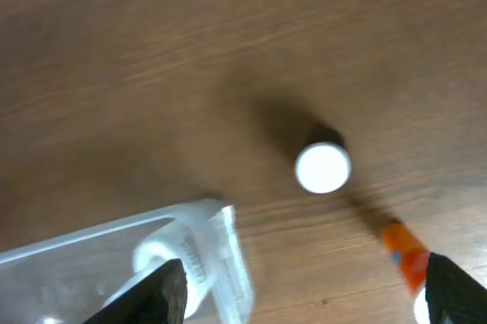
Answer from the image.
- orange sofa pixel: no orange sofa in this image
- can see the cap: yes
